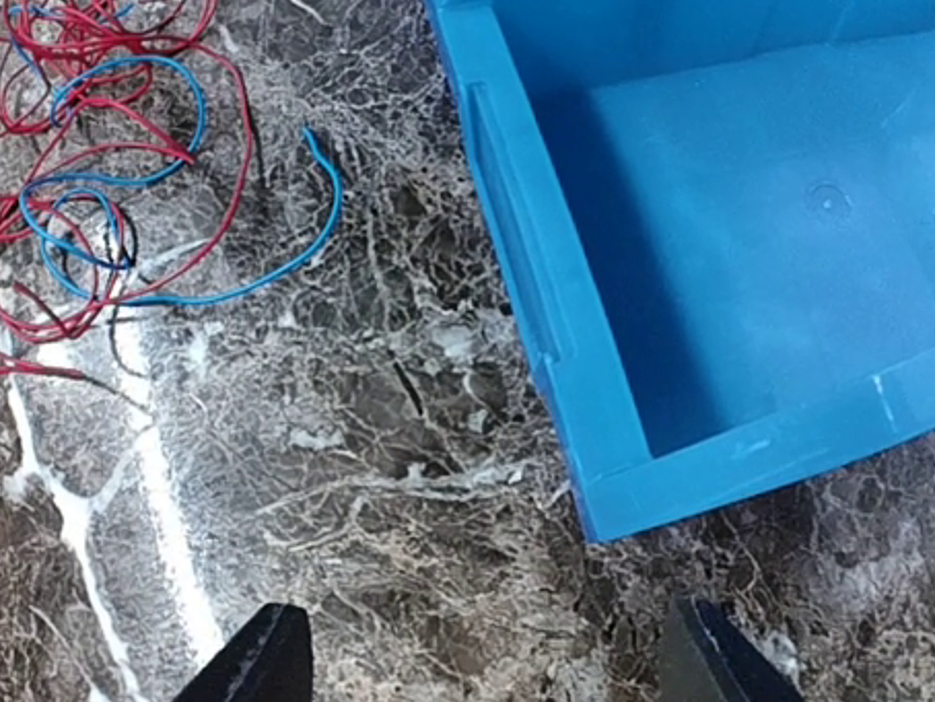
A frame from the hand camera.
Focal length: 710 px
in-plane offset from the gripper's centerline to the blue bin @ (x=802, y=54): 5 in to the right, 2 in up
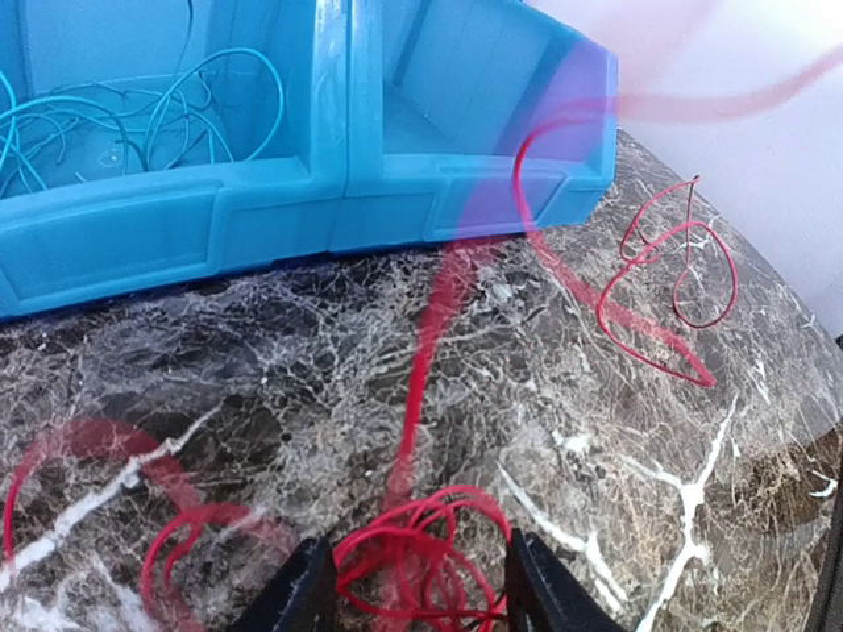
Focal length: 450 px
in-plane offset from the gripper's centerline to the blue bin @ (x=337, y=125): 1 in to the left, 3 in up
